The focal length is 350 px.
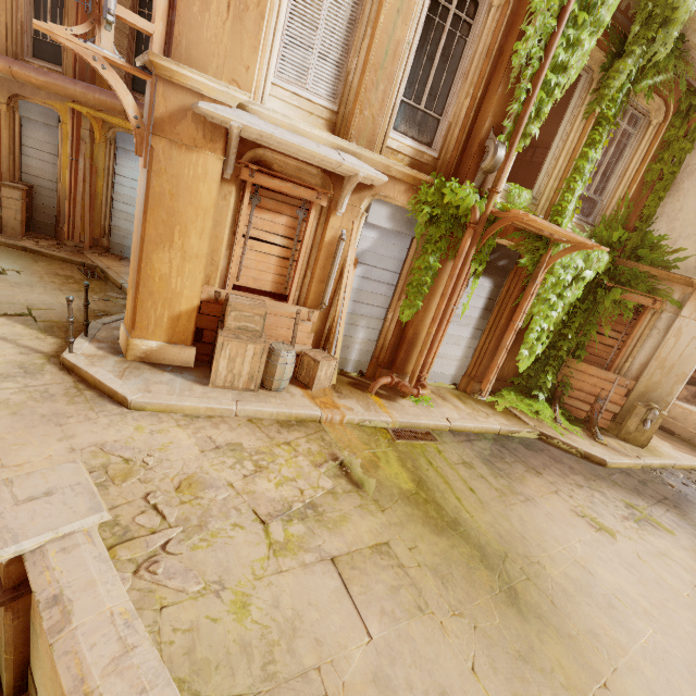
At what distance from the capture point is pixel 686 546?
20.0ft

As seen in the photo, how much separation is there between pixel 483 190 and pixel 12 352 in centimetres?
881

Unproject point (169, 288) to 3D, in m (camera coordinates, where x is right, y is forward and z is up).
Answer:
(-3.04, 5.91, 1.01)

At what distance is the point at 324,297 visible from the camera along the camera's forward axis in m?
7.09

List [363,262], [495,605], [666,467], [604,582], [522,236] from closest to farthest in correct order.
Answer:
[495,605], [604,582], [363,262], [522,236], [666,467]

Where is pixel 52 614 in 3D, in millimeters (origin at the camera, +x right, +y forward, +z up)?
(-1486, 1751, -1343)

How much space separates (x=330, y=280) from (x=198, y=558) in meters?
5.06

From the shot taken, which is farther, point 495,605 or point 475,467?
point 475,467

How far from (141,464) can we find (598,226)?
37.3ft

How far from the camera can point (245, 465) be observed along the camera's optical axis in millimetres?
4750

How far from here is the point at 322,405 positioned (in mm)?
6629

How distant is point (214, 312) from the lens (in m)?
6.53

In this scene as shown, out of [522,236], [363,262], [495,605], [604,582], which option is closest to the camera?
[495,605]

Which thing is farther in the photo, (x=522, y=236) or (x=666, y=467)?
(x=666, y=467)

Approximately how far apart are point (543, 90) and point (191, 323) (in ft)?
26.1

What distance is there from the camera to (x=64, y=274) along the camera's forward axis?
9516mm

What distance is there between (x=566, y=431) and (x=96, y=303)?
1214 centimetres

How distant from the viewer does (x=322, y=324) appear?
7414 millimetres

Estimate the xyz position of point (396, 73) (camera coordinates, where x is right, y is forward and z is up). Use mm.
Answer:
(837, 6016, 4747)

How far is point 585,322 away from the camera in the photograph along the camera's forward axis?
9.79m

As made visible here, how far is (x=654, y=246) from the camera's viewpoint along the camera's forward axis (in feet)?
29.8

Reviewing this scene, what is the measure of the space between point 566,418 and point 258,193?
1001 centimetres

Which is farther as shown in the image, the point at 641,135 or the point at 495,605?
the point at 641,135
